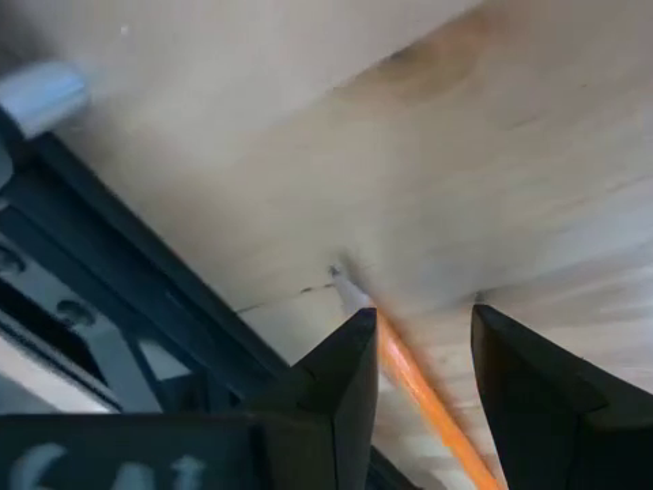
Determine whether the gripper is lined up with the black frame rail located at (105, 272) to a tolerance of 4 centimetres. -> No
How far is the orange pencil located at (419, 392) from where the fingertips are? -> The gap from the gripper tips to the orange pencil located at (419, 392) is around 3.5 centimetres.
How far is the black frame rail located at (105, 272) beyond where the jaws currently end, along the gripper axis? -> To be level with the black frame rail located at (105, 272), the gripper must still advance 1.1 centimetres.
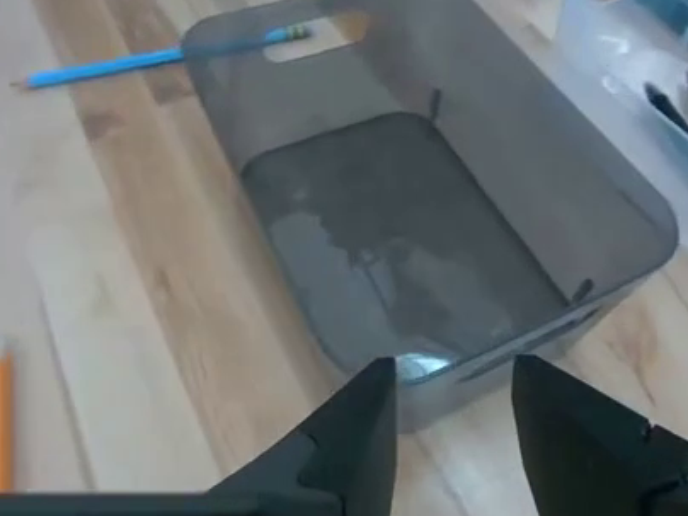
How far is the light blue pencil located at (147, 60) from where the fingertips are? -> The gap from the gripper tips to the light blue pencil located at (147, 60) is around 33.4 centimetres.
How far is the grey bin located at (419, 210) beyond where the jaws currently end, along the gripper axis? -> To be level with the grey bin located at (419, 210), the gripper must still advance 20.0 centimetres.
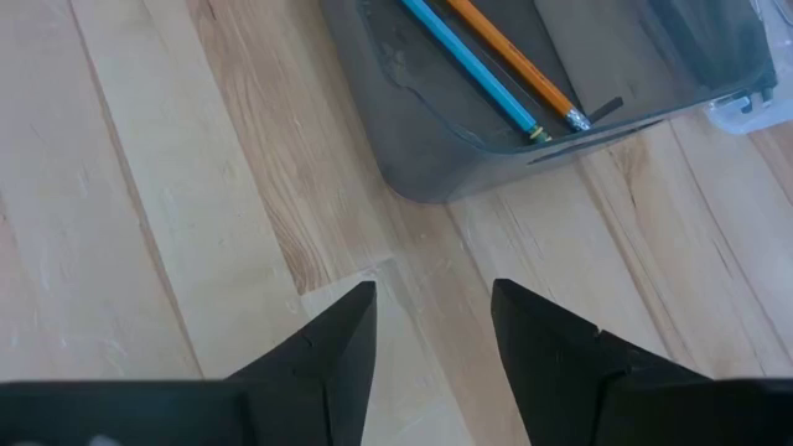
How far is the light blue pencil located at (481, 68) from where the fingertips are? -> The gap from the gripper tips to the light blue pencil located at (481, 68) is around 14.6 centimetres.
